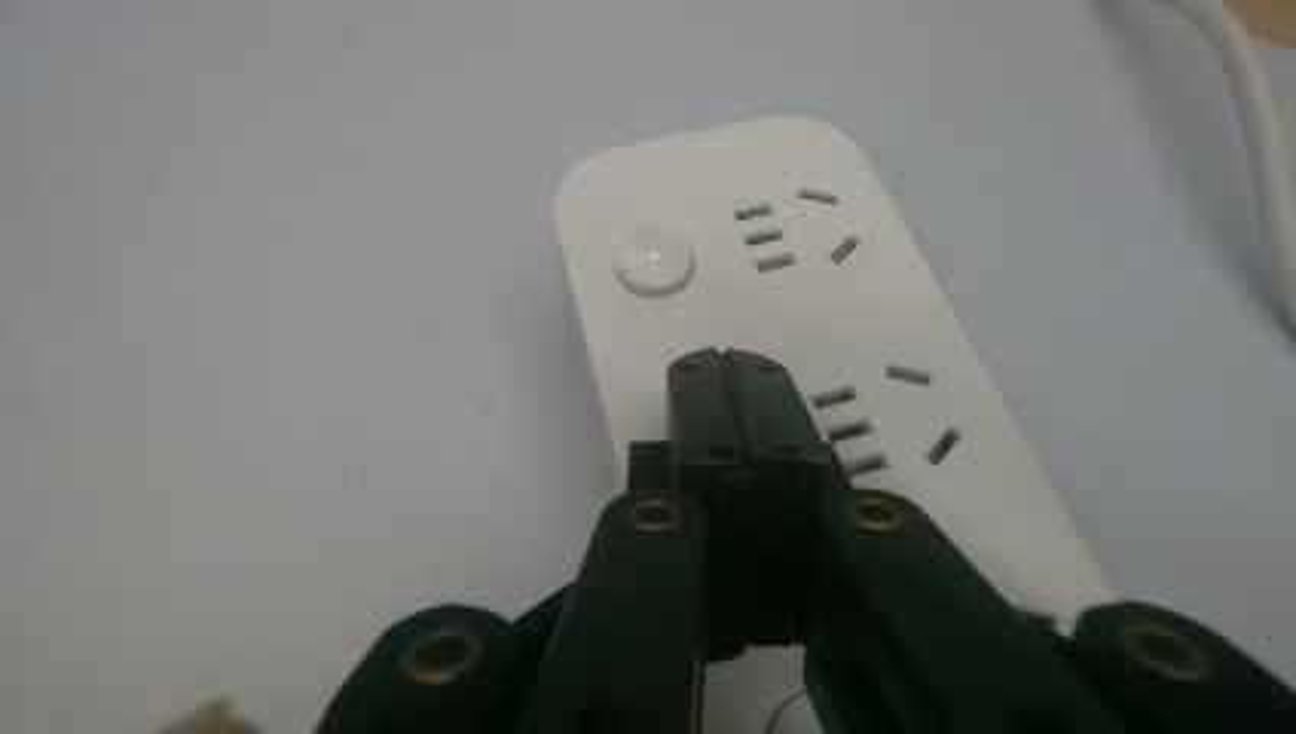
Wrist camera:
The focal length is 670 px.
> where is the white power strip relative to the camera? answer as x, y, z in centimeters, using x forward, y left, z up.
(13.8, -2.0, 2.4)
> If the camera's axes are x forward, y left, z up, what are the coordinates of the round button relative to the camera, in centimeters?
(13.4, -0.2, 2.3)
